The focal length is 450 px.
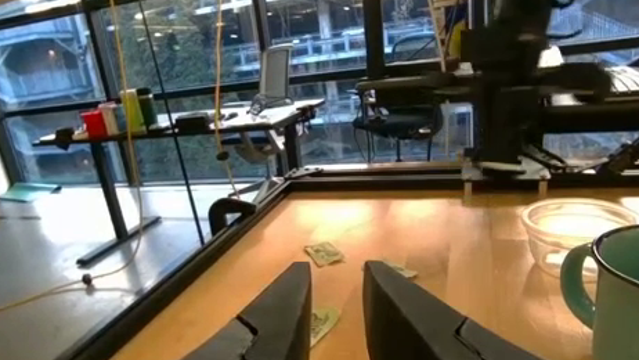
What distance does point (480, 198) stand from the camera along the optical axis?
709 mm

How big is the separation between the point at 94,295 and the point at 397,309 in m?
2.59

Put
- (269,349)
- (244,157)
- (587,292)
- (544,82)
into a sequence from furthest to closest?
(244,157), (544,82), (587,292), (269,349)

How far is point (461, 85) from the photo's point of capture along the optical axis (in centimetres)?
54.7

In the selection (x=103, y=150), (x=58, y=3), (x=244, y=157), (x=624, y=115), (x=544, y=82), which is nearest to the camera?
(x=544, y=82)

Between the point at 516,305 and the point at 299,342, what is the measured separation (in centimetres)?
41.9

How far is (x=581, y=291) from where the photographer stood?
14.37 inches

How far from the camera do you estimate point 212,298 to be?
0.49 meters

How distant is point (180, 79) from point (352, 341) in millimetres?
3368

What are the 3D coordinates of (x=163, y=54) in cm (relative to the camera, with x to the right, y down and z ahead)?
(-119.4, -95.4, 342.0)

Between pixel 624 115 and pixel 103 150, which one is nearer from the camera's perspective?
pixel 624 115

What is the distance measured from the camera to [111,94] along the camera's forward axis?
359.0cm

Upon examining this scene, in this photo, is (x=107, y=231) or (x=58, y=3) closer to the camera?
(x=107, y=231)

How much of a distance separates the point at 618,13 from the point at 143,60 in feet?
10.51

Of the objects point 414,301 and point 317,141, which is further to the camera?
point 317,141

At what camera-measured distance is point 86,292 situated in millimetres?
2313

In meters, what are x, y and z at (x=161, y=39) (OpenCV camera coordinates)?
(-1.203, -1.060, 3.389)

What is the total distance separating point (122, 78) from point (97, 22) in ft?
1.59

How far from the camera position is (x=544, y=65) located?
1.588 feet

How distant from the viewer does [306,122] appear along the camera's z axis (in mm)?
2346

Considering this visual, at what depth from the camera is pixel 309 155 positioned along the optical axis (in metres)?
3.44

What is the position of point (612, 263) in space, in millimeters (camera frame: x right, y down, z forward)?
(200, 58, 311)

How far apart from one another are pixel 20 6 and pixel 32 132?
1047 millimetres
